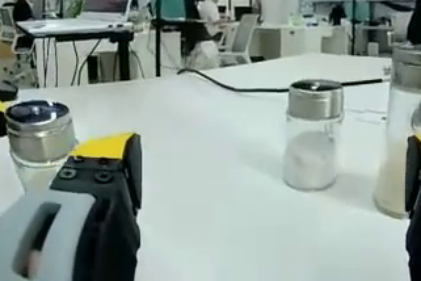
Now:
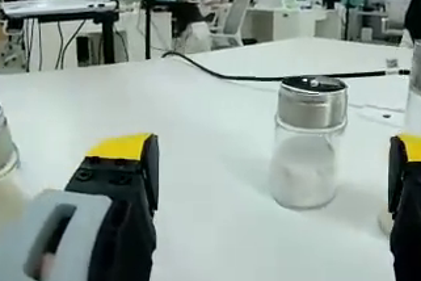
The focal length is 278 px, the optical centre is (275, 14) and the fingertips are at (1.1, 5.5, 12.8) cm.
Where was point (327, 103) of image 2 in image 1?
[326, 98]
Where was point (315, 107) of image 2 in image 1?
[317, 102]
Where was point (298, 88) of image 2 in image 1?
[303, 90]
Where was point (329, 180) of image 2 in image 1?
[332, 165]
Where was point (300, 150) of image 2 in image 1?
[307, 138]
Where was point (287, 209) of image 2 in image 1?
[297, 191]
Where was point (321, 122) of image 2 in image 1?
[323, 115]
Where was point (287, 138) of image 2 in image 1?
[297, 133]
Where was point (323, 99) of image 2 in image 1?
[323, 95]
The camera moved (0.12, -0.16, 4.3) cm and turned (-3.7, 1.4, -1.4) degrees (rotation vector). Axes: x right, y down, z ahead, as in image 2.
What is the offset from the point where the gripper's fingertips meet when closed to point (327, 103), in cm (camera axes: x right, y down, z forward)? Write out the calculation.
Match in image 1: (326, 98)
Lens distortion: small
Corrected for the turn = (326, 98) rotated by (3.7, -1.4, 1.4) degrees = (316, 80)
Parallax in y = 80 - 103 = -23 px
Pixels from centre = 80 - 14 = 66 px
Depth = (focal length * move down - pixels from centre * move ahead) / parallax = (278 * (-0.16) - 66 * 4.3) / (-23) = (-44.48 - 283.8) / (-23) = -328.28 / (-23) = 14.3 cm
Right of the camera ≈ 2.8 cm
Down from the camera ≈ 4.8 cm
Offset = (right, down, depth) - fingertips = (2.8, 4.8, 14.3) - (1.1, 5.5, 12.8) = (1.7, -0.7, 1.5) cm
Is that point where the fingertips would close? no
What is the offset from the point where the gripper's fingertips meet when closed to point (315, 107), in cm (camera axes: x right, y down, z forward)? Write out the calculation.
Match in image 1: (317, 102)
Lens distortion: small
Corrected for the turn = (317, 102) rotated by (3.7, -1.4, 1.4) degrees = (307, 83)
Parallax in y = 83 - 107 = -24 px
Pixels from centre = 83 - 14 = 69 px
Depth = (focal length * move down - pixels from centre * move ahead) / parallax = (278 * (-0.16) - 69 * 4.3) / (-24) = (-44.48 - 296.7) / (-24) = -341.18 / (-24) = 14.2 cm
Right of the camera ≈ 2.2 cm
Down from the camera ≈ 5.0 cm
Offset = (right, down, depth) - fingertips = (2.2, 5.0, 14.2) - (1.1, 5.5, 12.8) = (1.1, -0.5, 1.4) cm
Is that point where the fingertips would close? maybe
